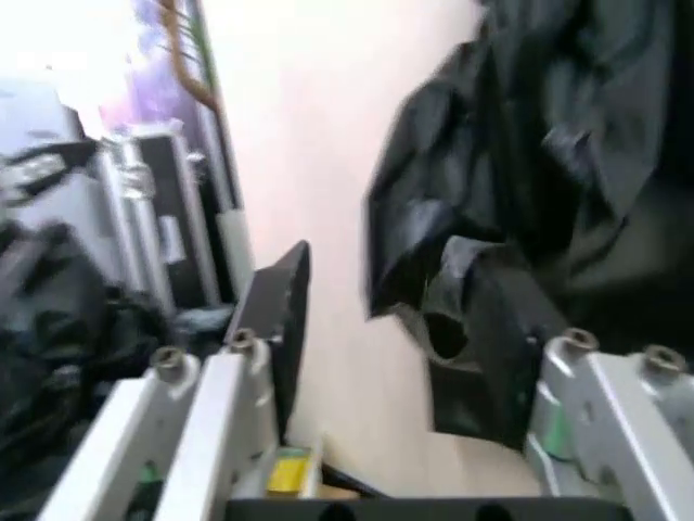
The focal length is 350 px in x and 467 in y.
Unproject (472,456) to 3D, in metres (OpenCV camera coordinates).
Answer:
(0.183, 0.206, 0.490)

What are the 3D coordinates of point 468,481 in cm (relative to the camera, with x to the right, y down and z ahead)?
(18.1, 23.6, 49.7)

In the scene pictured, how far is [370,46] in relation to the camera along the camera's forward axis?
474mm

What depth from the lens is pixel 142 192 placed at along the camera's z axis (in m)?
1.03

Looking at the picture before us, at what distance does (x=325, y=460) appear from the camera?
73.4cm

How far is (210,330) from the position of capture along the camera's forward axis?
88.1 centimetres

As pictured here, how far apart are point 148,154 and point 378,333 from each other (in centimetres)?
85.4

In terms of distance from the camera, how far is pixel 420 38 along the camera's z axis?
1.396ft

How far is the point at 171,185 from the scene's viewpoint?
3.552ft

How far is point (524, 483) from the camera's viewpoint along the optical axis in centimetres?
44.4

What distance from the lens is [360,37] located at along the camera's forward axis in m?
0.48

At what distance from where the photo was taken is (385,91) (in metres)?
0.47

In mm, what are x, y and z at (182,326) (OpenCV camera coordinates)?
(-403, 123, 883)
